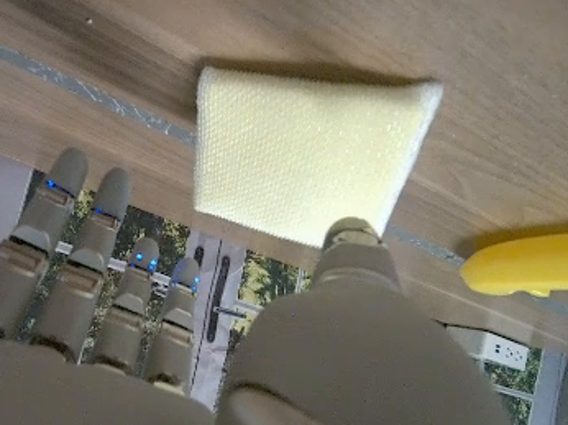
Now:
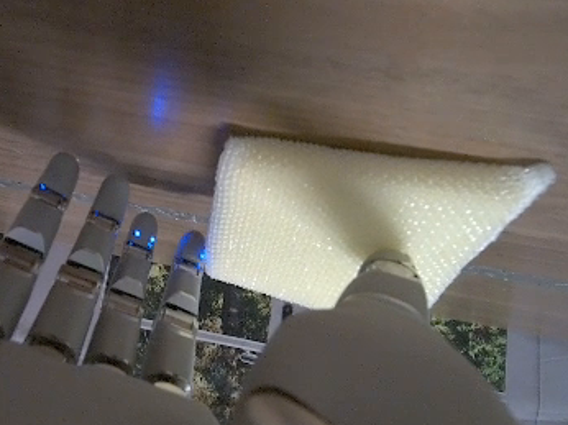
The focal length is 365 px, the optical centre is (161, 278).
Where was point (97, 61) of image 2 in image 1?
out of view
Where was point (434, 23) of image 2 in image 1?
out of view
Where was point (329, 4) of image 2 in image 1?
out of view
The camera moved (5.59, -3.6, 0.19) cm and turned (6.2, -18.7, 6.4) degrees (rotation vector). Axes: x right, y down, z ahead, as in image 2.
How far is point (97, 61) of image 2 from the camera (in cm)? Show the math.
Same point in image 1: out of view, so can't triangulate
Depth: about 10.7 cm
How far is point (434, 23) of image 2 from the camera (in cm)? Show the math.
Same point in image 1: out of view, so can't triangulate
Depth: about 7.4 cm
